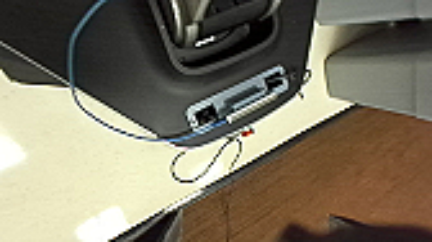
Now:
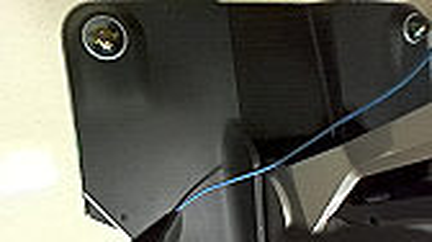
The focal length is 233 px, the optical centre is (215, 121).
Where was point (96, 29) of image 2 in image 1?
out of view
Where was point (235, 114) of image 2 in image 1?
out of view
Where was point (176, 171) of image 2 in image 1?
out of view
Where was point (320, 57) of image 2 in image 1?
out of view
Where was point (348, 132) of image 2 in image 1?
out of view
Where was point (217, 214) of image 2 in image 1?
[119, 29]
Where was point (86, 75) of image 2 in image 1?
out of view
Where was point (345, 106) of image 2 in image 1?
out of view
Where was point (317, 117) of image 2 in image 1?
out of view
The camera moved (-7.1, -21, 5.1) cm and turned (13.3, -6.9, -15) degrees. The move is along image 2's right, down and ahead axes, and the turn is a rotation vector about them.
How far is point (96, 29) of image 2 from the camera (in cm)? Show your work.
Match in image 1: out of view, so can't triangulate
Estimated depth ≈ 28.8 cm
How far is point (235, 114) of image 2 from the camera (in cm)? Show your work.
Match in image 1: out of view, so can't triangulate
Estimated depth ≈ 34.4 cm
